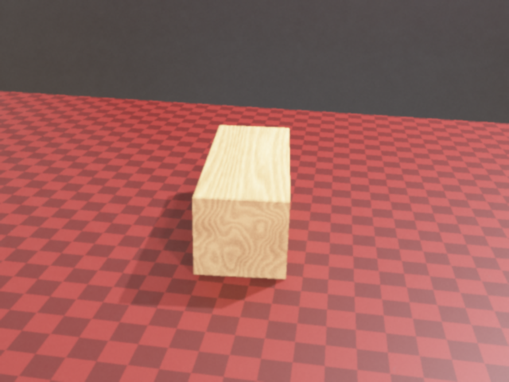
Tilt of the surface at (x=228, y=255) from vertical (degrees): 0 deg
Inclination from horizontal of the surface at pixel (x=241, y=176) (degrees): 0 deg
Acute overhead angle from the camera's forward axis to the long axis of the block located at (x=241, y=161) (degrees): 2 deg
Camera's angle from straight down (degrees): 66 deg
